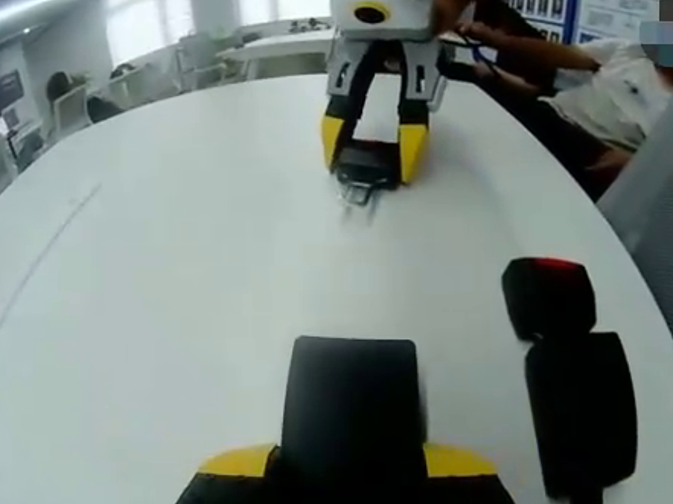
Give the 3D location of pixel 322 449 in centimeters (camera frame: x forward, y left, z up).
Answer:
(8.7, 0.5, -6.1)

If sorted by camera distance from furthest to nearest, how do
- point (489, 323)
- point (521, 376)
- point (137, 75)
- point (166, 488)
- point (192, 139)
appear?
point (137, 75) → point (192, 139) → point (489, 323) → point (521, 376) → point (166, 488)

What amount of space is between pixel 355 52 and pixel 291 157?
11.6 centimetres

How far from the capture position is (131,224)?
230 mm

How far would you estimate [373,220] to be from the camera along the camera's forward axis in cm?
21.9

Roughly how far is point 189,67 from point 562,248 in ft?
12.658

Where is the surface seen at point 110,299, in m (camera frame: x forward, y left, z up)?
(0.171, 0.147, -0.026)

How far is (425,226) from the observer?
21.4 cm

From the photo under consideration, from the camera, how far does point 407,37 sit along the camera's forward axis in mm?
222

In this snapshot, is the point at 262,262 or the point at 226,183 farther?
the point at 226,183

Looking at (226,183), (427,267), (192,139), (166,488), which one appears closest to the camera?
(166,488)

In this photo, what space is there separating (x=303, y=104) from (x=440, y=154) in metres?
0.226

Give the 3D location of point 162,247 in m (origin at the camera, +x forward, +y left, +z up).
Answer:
(0.206, 0.123, 0.006)

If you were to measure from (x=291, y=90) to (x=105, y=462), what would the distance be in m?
0.545

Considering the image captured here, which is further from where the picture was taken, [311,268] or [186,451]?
[311,268]

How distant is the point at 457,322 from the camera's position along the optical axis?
15.5cm

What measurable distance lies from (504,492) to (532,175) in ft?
0.995

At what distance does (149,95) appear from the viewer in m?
3.102

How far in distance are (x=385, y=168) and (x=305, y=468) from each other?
216mm

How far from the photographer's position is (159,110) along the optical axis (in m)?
0.511

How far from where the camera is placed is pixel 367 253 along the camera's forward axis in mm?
194

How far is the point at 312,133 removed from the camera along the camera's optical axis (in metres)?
0.339

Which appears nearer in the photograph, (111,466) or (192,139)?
(111,466)
